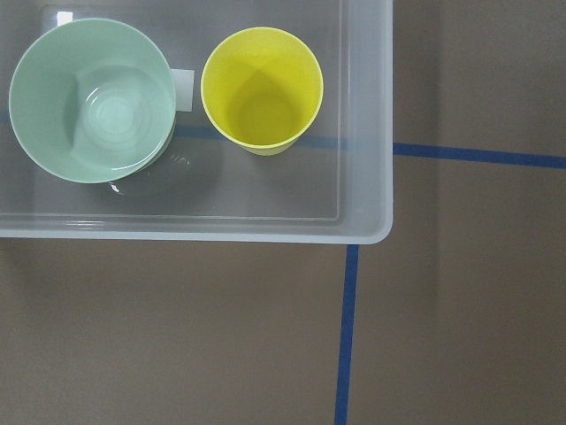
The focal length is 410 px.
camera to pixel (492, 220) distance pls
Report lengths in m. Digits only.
0.340
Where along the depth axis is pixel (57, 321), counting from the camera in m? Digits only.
0.332
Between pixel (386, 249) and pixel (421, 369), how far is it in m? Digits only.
0.102
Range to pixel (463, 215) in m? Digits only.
0.340
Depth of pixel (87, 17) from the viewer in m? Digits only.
0.344
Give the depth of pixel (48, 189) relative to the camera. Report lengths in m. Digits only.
0.336
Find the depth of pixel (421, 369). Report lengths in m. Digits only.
0.335
